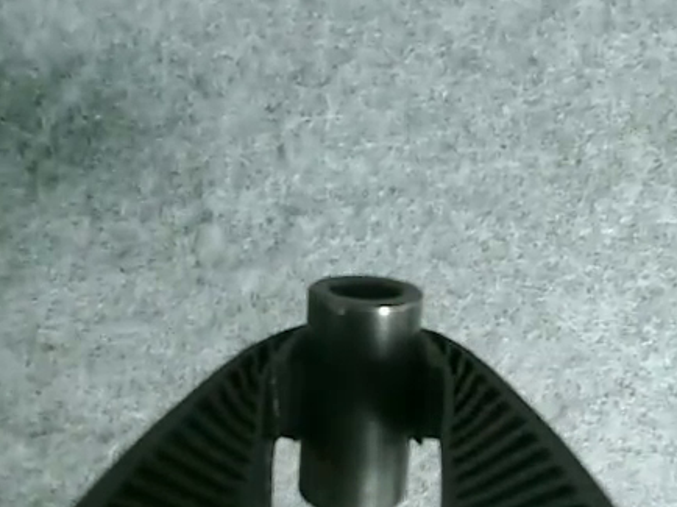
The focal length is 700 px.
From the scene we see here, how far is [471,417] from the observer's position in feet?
0.341

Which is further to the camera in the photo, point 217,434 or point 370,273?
point 370,273

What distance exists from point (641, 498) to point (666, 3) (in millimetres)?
167

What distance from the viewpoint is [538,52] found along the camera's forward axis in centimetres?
21.8

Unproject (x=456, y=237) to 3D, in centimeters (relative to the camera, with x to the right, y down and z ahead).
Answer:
(3.7, -0.5, 22.1)

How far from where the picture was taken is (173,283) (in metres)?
0.212

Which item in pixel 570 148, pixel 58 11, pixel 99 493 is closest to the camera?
pixel 99 493

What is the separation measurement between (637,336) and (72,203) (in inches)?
7.19

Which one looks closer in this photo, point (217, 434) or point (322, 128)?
point (217, 434)

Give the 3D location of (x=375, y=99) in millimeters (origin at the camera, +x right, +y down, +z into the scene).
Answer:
(11, -47, 213)

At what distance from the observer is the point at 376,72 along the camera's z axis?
0.212 meters

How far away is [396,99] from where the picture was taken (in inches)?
8.42

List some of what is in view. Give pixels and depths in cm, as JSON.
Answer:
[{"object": "dark sleeve", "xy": [361, 389], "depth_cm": 11.8}]

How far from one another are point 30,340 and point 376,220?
10.4cm

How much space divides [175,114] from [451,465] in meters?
0.145

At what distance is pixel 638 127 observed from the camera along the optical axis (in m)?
0.225

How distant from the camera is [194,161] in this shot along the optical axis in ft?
0.686

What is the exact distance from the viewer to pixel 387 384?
119 millimetres
